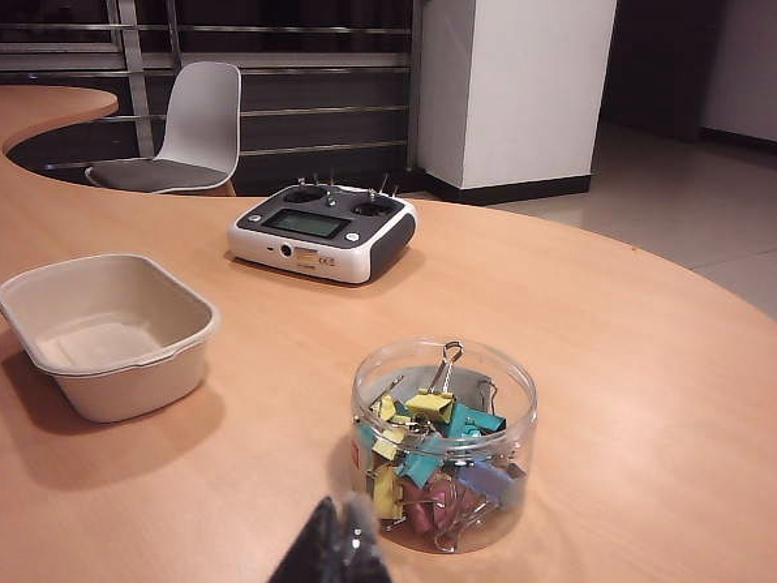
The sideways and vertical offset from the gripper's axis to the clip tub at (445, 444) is 3.2cm to the right and 12.8cm down.
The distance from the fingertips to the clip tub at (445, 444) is 18.8cm.
